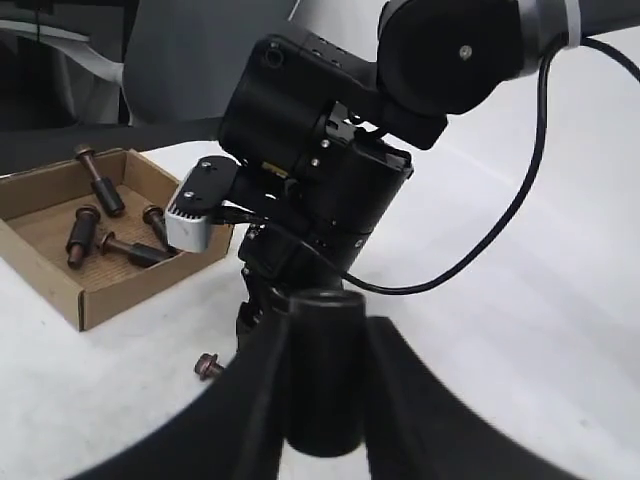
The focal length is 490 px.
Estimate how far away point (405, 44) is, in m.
0.240
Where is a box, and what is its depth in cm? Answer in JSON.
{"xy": [60, 285], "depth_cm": 35.0}
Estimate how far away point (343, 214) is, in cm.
28.0
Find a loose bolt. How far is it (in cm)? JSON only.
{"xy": [208, 367], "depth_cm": 34.9}
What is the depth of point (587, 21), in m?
0.243
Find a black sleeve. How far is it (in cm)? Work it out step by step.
Position in the image: (322, 401)
Opposite edges: (326, 290), (326, 457)
Apparent span = 457 - 290 = 167 px
Actual span ~ 3.5 cm
Distance from the camera = focal length * actual span / apparent span = 490 * 3.5 / 167 = 10.3 cm
